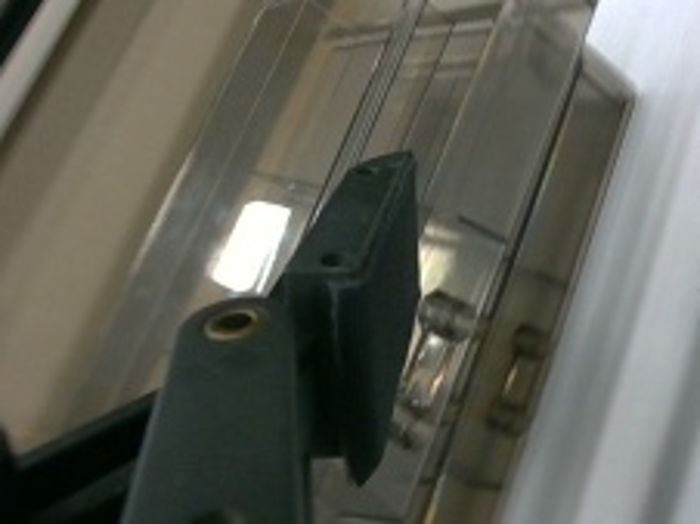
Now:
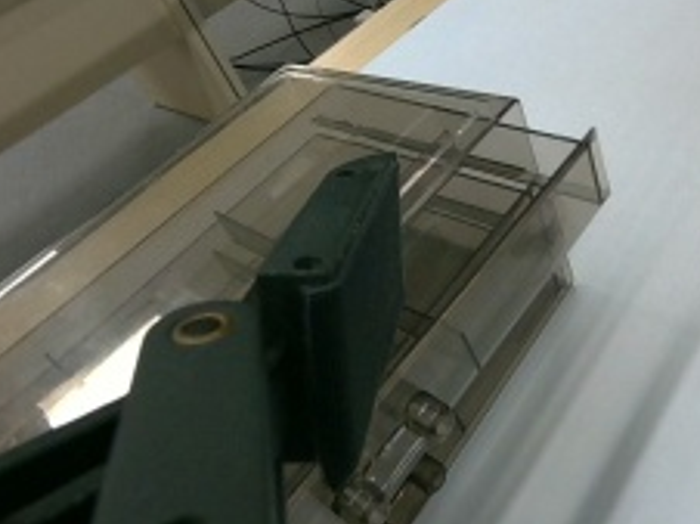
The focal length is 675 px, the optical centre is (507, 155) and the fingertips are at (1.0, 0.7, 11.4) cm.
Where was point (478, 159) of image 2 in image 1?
[455, 12]
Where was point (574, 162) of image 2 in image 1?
out of view
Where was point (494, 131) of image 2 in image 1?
out of view
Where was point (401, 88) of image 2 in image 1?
out of view
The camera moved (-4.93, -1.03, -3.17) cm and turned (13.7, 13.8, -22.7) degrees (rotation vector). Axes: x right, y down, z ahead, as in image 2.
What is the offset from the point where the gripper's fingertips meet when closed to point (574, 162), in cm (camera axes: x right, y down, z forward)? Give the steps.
Same point in image 1: out of view, so can't triangulate
Estimated depth ≈ 21.5 cm
Right of the camera = (x − centre x) × depth ÷ focal length = (574 − 507) × 21.5 ÷ 675 = 2.1 cm
Down from the camera = (y − centre y) × depth ÷ focal length = (162 − 155) × 21.5 ÷ 675 = 0.2 cm
From the fingertips = (right, down, depth) − fingertips = (2.1, 0.2, 21.5) − (1.0, 0.7, 11.4) = (1.1, -0.5, 10.1) cm
Between the fingers? no
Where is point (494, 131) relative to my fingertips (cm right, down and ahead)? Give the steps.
Same point in image 1: out of view, so can't triangulate
Estimated depth ≈ 23.3 cm
Right of the camera = (x − centre x) × depth ÷ focal length = (494 − 507) × 23.3 ÷ 675 = -0.4 cm
Down from the camera = (y − centre y) × depth ÷ focal length = (131 − 155) × 23.3 ÷ 675 = -0.8 cm
From the fingertips = (right, down, depth) − fingertips = (-0.4, -0.8, 23.3) − (1.0, 0.7, 11.4) = (-1.4, -1.5, 11.9) cm
Between the fingers? no
